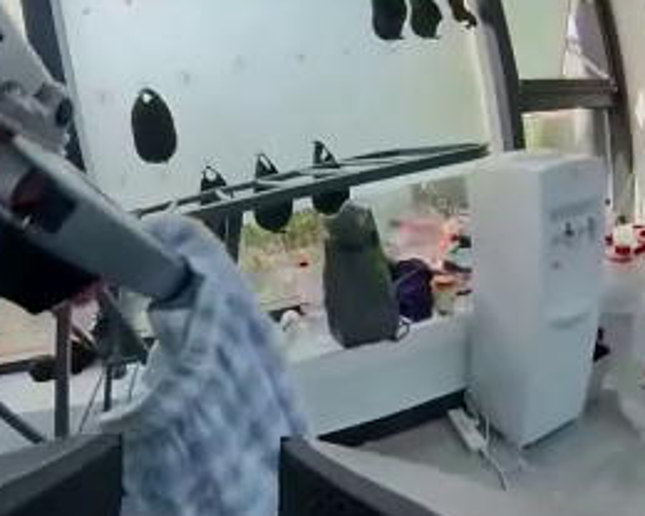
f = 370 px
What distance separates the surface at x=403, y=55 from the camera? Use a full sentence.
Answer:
The distance from the camera to the surface at x=403, y=55 comes out to 1.39 m.
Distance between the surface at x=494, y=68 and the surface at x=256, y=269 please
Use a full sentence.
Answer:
The vector from the surface at x=494, y=68 to the surface at x=256, y=269 has a length of 1.26 m.
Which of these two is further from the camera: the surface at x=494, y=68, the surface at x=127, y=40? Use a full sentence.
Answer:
Of the surface at x=494, y=68 and the surface at x=127, y=40, the camera is farther from the surface at x=494, y=68.
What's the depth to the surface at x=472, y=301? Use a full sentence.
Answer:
Measured from the camera, the surface at x=472, y=301 is 1.24 m away.
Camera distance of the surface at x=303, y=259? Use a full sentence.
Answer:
The estimated depth of the surface at x=303, y=259 from the camera is 1.30 m.
